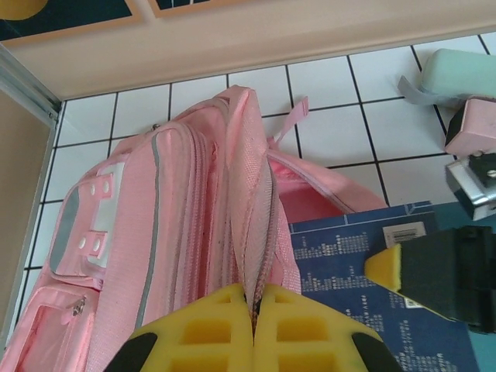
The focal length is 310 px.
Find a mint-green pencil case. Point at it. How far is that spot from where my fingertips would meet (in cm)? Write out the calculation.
Where the fingertips would meet: at (251, 299), depth ≈ 9.4 cm
Mint-green pencil case: at (455, 75), depth ≈ 40.0 cm
Forward = object depth − fingertip depth = 40.0 − 9.4 = 30.6 cm
Right of the fingertips ≈ 27.4 cm
Down from the fingertips ≈ -18.2 cm
Distance = √(forward² + right² + down²) = √(30.6² + 27.4² + (-18.2)²) = 44.9 cm
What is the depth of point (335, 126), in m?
0.447
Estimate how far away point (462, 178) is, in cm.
22.5
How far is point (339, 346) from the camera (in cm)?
6.0
